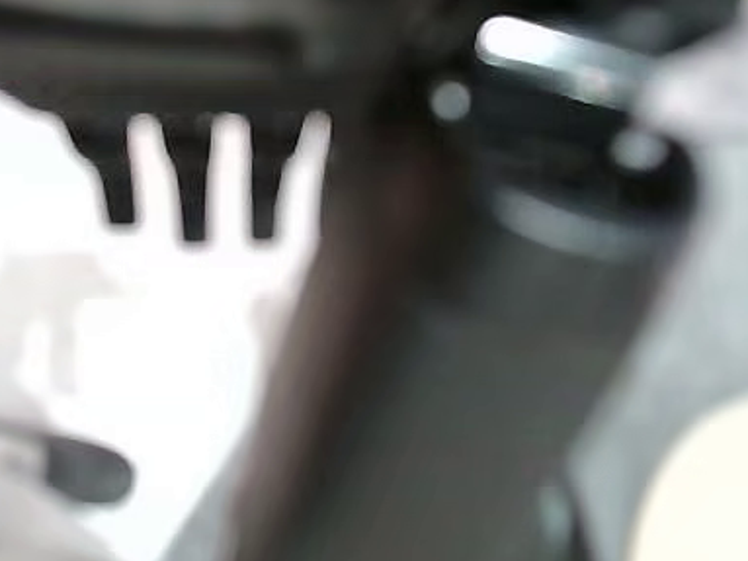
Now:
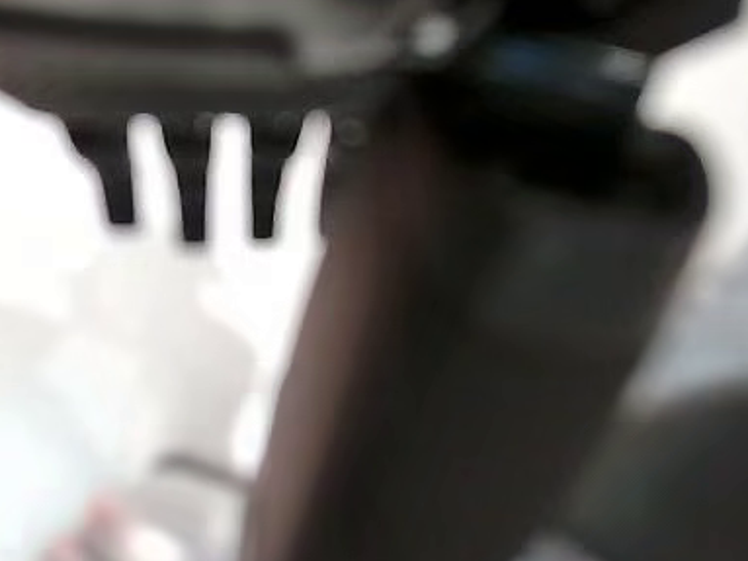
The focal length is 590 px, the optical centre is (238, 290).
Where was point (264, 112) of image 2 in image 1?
on the gripper
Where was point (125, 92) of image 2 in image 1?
on the gripper
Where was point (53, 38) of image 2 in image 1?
on the gripper
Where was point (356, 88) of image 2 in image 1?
on the gripper
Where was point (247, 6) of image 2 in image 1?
on the gripper
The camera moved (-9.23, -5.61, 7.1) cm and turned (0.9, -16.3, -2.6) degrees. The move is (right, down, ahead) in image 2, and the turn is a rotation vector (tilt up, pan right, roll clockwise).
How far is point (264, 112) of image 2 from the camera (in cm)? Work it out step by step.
Match in image 1: it moves with the camera, so can't triangulate
Estimated depth ~ 6.7 cm
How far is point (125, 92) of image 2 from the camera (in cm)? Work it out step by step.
Match in image 1: it moves with the camera, so can't triangulate
Estimated depth ~ 6.3 cm
